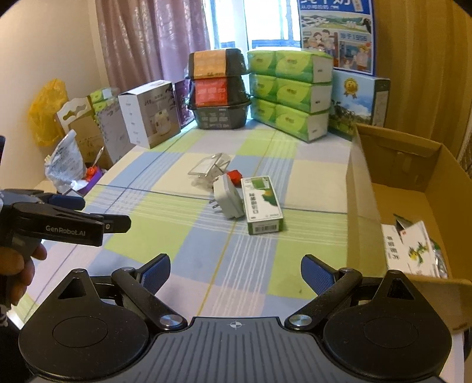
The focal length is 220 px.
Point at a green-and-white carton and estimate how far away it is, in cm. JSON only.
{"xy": [264, 217], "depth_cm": 33.7}
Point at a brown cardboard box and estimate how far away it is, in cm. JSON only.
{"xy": [400, 173], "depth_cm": 36.9}
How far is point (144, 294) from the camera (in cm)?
7.0
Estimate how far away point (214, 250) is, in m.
0.333
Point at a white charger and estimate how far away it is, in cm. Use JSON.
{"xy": [228, 200], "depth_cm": 35.4}
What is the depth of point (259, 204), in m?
0.359
